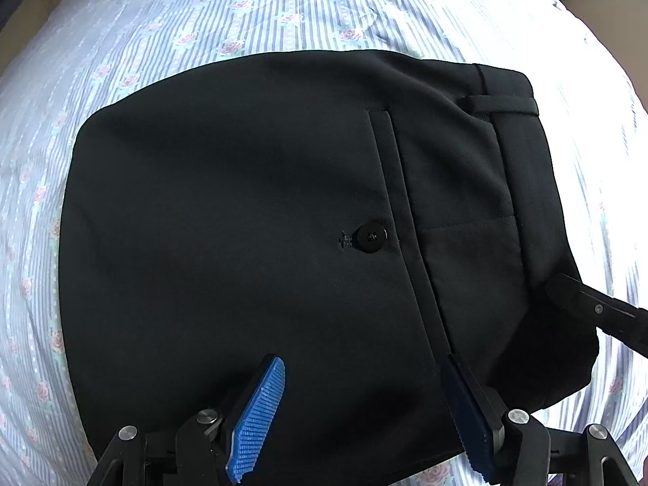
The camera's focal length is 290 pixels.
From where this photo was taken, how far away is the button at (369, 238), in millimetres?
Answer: It's about 154mm away.
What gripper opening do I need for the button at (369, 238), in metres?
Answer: 0.018m or so.
